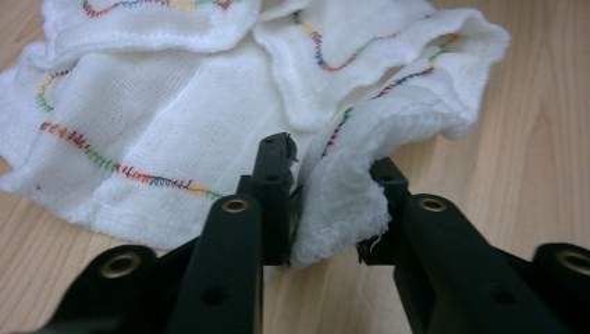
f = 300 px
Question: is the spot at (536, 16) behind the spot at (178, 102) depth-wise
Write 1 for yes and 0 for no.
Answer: 1

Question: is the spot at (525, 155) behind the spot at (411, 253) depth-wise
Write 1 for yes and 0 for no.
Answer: 1

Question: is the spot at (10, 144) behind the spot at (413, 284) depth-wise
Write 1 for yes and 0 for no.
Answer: 1

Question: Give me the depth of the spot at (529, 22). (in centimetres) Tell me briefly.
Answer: About 17.4 cm from the camera.

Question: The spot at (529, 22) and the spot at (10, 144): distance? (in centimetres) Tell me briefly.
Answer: approx 28.8 cm

